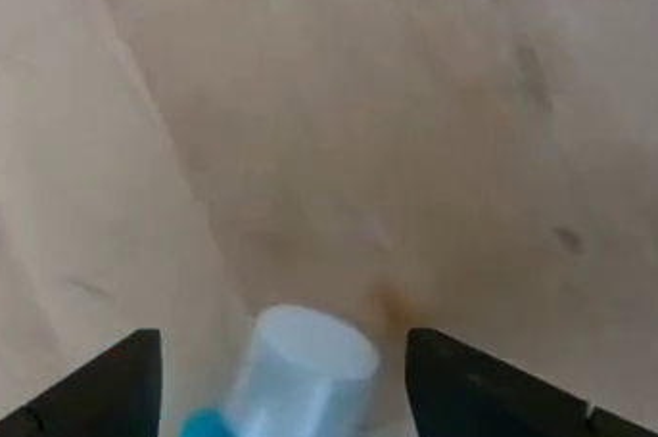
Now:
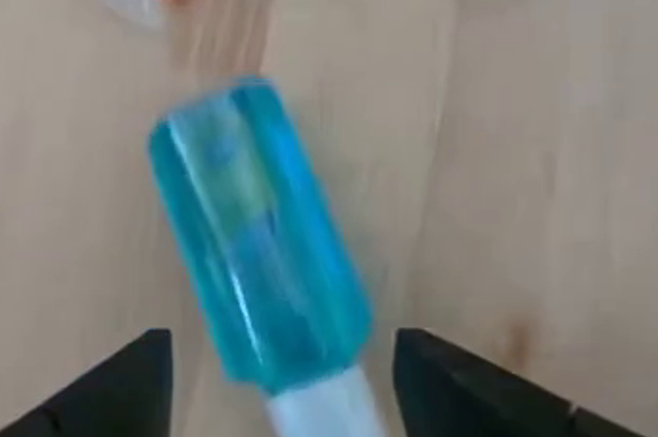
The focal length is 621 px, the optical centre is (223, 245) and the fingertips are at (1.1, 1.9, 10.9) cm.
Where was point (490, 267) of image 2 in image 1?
[314, 252]
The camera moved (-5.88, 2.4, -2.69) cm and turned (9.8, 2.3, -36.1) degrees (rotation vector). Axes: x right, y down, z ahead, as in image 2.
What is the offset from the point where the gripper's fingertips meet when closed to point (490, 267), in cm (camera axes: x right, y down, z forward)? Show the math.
Match in image 1: (314, 252)
Lens distortion: small
Without the rotation = (314, 252) rotated by (-9.8, -2.3, 36.1) degrees = (237, 398)
Shift in x = 237 - 490 = -253 px
Pixels from centre = 237 - 223 = 14 px
Depth = (focal length * move right - pixels from centre * move ahead) / shift = (621 * (-5.88) - 14 * (-2.69)) / (-253) = (-3651.48 - (-37.66)) / (-253) = -3613.82 / (-253) = 14.3 cm
Right of the camera = (x - centre x) * depth / focal length = (490 - 223) * 14.3 / 621 = 6.1 cm
Down from the camera = (y - centre y) * depth / focal length = (267 - 245) * 14.3 / 621 = 0.5 cm
From the fingertips = (right, down, depth) - fingertips = (6.1, 0.5, 14.3) - (1.1, 1.9, 10.9) = (5.0, -1.4, 3.4) cm
Between the fingers? no
